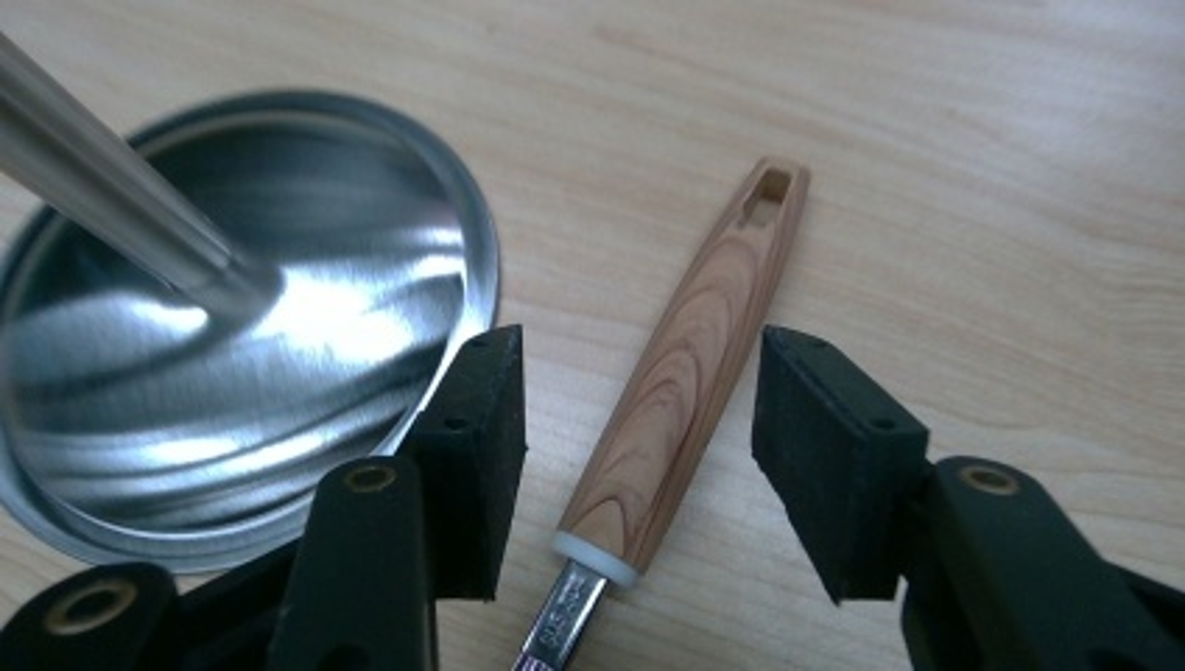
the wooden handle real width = 2.3 cm.
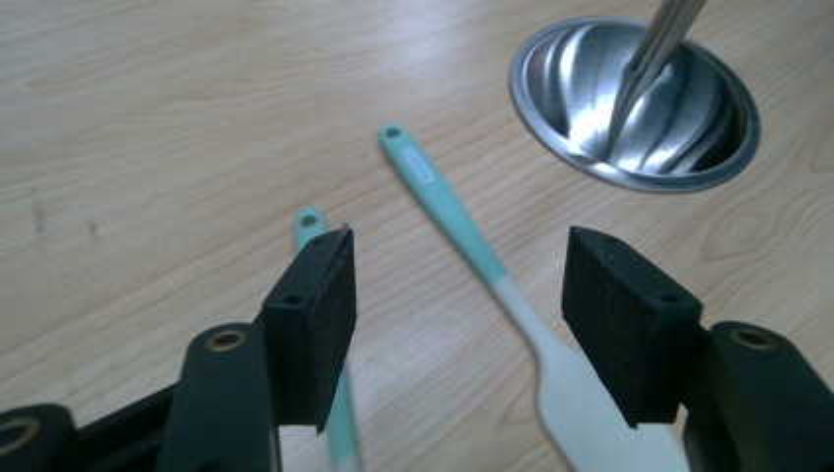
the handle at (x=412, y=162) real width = 1.6 cm.
